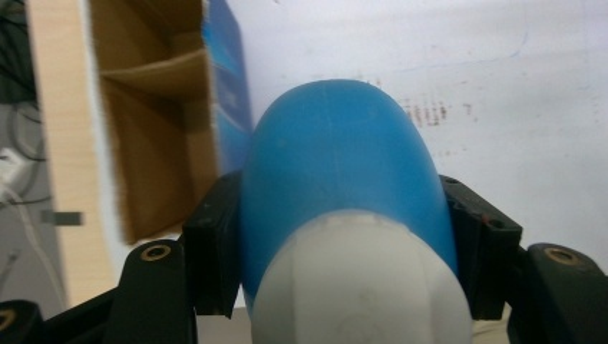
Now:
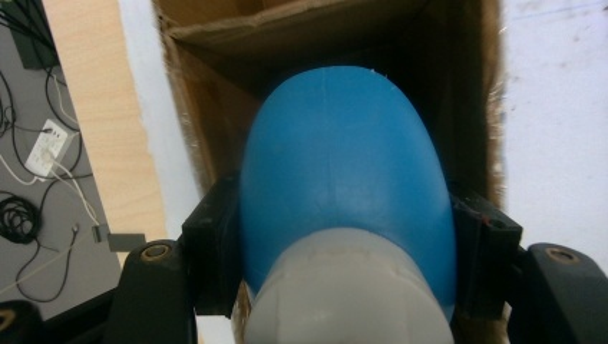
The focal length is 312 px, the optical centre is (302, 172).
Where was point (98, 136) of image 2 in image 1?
[59, 140]
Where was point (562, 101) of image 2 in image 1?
hidden
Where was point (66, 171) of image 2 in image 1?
[15, 196]
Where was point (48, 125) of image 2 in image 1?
[4, 153]
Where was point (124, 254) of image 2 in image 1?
[68, 230]
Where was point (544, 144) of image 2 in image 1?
hidden
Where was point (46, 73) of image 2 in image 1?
[11, 107]
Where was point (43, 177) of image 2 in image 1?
out of view
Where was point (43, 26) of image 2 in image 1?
[19, 67]
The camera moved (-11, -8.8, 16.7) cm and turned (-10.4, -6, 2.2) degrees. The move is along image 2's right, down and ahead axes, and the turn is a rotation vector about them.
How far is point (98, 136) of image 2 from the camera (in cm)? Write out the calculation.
In image 1: (59, 140)
Lens distortion: small
Corrected for the turn = (59, 140) rotated by (10.4, 6, -2.2) degrees = (99, 94)
Parallax in y = 94 - 136 = -42 px
Pixels from centre = 94 - 172 = -78 px
Depth = (focal length × move down - pixels from centre × move ahead) / parallax = (312 × (-8.8) - (-78) × 16.7) / (-42) = (-2745.6 - (-1302.6)) / (-42) = -1443 / (-42) = 34.4 cm
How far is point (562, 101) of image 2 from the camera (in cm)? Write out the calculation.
In image 1: hidden, so can't triangulate
Estimated depth ≈ 23.0 cm
